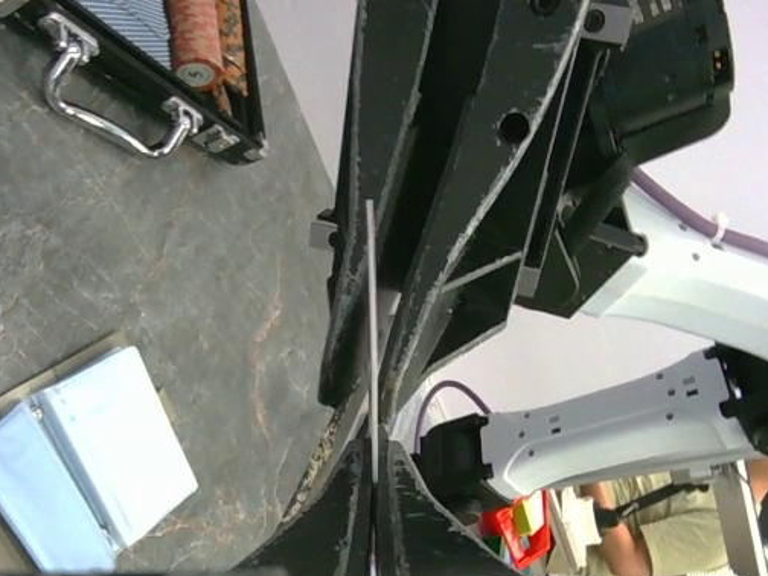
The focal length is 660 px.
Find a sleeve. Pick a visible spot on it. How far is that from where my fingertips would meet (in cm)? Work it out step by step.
Where the fingertips would meet: at (375, 450), depth: about 14.9 cm
Sleeve: at (684, 537), depth: about 158.6 cm
Ahead = object depth - fingertip depth = 158.6 - 14.9 = 143.7 cm
Right of the fingertips: about 72.7 cm
Down from the fingertips: about 38.8 cm
Straight-line distance = sqrt(ahead^2 + right^2 + down^2) = sqrt(143.7^2 + 72.7^2 + 38.8^2) = 165.7 cm
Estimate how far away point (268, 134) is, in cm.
64.0
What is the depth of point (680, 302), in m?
0.357
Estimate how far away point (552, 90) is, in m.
0.168
